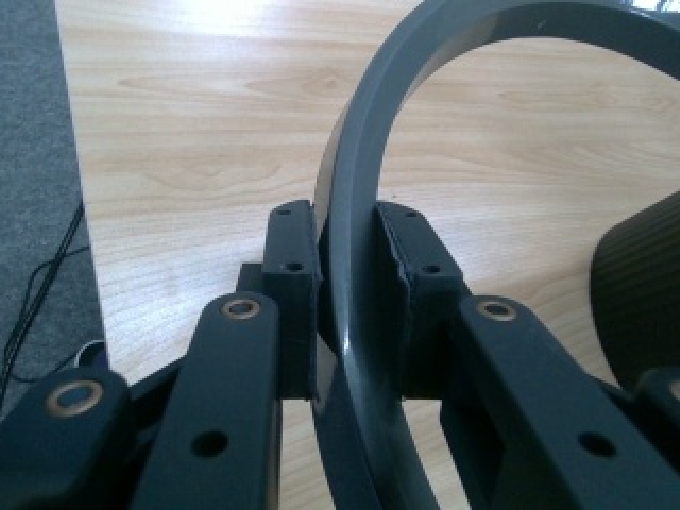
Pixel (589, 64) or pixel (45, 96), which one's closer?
Pixel (589, 64)
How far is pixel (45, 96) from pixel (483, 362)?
1.070 m
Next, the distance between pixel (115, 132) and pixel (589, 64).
0.449 m
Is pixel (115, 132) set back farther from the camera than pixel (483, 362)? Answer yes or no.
Yes
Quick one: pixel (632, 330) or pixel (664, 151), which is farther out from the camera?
Pixel (664, 151)
